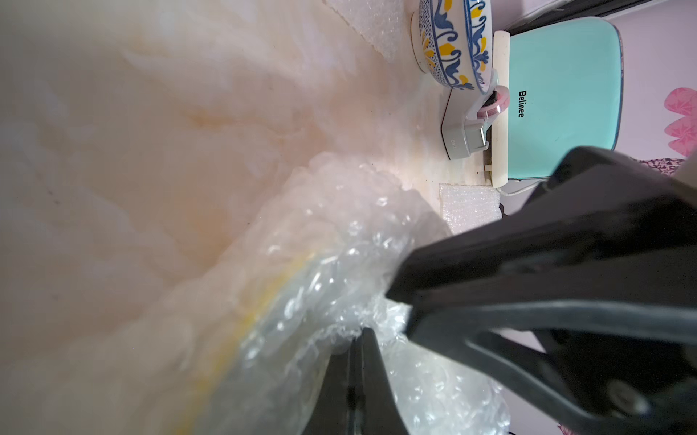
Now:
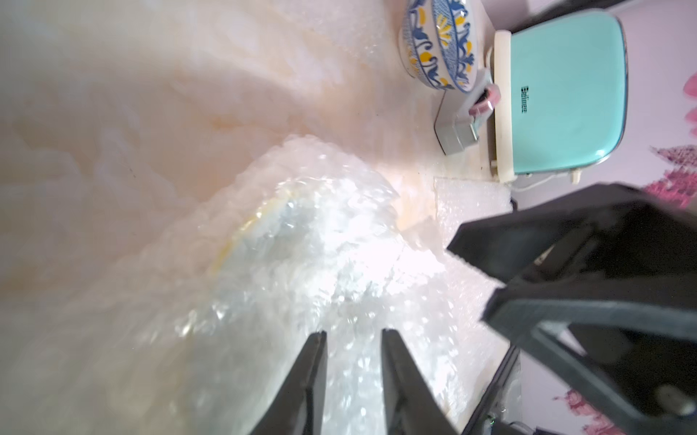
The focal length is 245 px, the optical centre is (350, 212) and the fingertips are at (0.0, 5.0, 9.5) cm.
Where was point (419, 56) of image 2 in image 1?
[438, 48]
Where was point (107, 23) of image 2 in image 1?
out of view
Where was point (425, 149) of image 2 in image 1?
[432, 153]
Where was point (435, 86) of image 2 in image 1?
[451, 84]
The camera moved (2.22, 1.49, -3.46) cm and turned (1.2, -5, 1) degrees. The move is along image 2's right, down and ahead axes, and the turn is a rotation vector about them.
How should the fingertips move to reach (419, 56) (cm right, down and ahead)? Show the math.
Match in image 1: (438, 48)
Lens distortion: small
Without the rotation = (438, 48) rotated by (-1.2, 5, -1) degrees = (459, 48)
Shift in x = 459 - 419 = 40 px
Pixels from centre = 459 - 350 = 109 px
Depth = (focal length · move right - pixels from centre · move ahead) / shift = (245 · 2.22 - 109 · (-3.46)) / 40 = (543.9 - (-377.14)) / 40 = 921.04 / 40 = 23.0 cm
Right of the camera ≈ 6.5 cm
Down from the camera ≈ -13.8 cm
Offset = (right, down, depth) - fingertips = (6.5, -13.8, 23.0) - (0.0, 5.0, 9.5) = (6.5, -18.8, 13.5) cm
Between the fingers? no
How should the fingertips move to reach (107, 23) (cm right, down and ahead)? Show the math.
Match in image 1: out of view, so can't triangulate
Estimated depth ≈ 9.8 cm
Right of the camera ≈ -9.8 cm
Down from the camera ≈ -7.1 cm
Offset = (right, down, depth) - fingertips = (-9.8, -7.1, 9.8) - (0.0, 5.0, 9.5) = (-9.8, -12.1, 0.3) cm
Between the fingers? no
